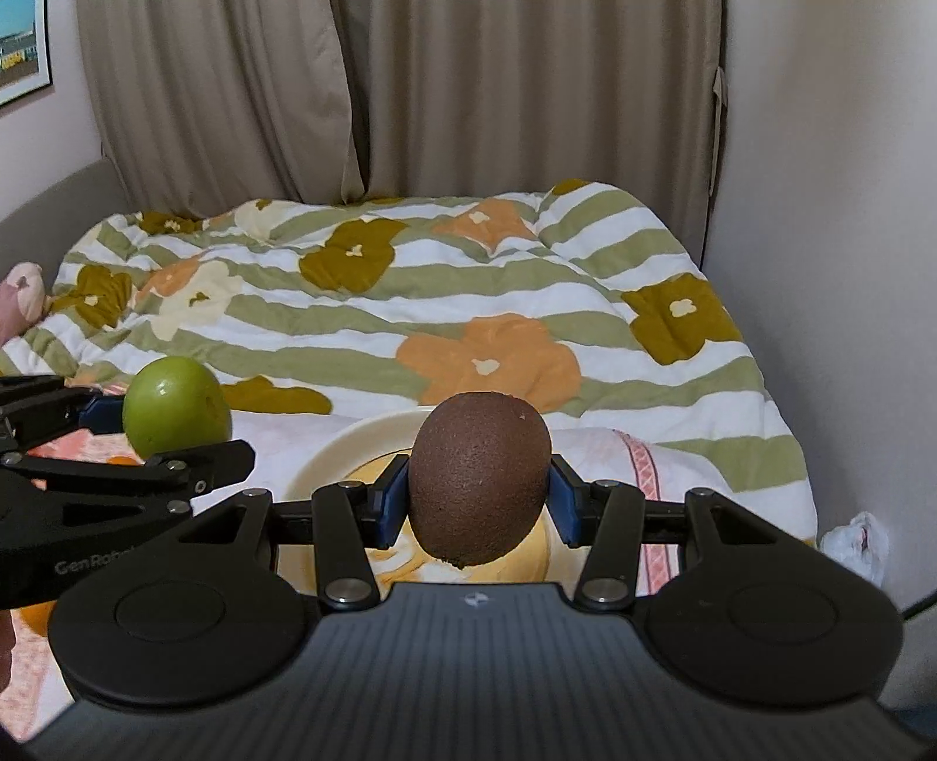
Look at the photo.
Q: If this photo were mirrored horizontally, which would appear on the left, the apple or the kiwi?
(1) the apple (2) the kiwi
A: (2)
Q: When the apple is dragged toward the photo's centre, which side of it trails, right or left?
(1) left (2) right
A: (1)
